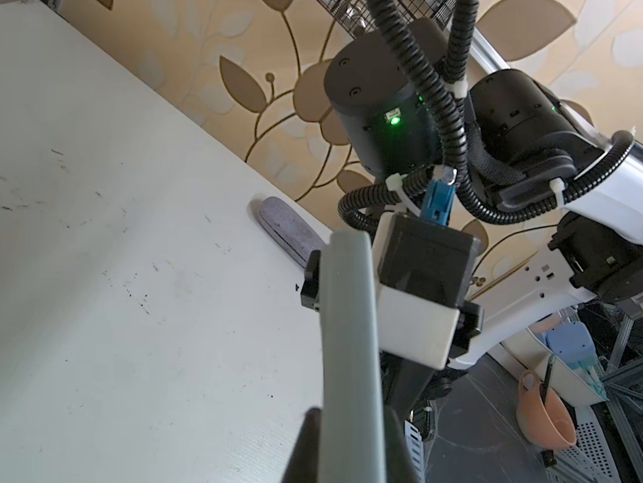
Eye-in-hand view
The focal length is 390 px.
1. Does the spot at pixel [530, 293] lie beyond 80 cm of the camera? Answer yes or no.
no
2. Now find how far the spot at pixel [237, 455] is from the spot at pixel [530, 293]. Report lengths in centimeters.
36.8 cm
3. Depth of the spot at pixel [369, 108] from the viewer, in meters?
0.190 m
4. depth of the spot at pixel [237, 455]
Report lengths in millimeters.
439 mm
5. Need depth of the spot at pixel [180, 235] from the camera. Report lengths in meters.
0.542 m
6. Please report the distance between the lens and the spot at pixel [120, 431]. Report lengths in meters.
0.385 m
